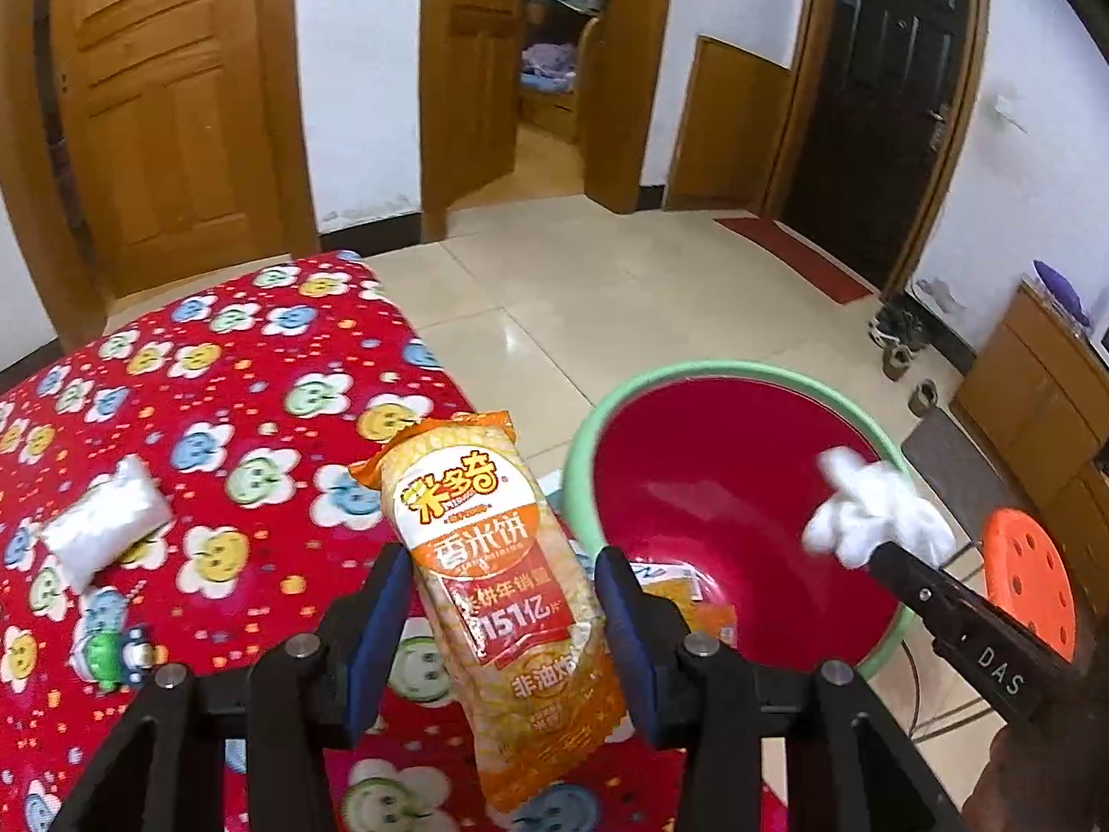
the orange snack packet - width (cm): 3.8
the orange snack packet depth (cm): 10.8
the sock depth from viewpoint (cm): 15.6
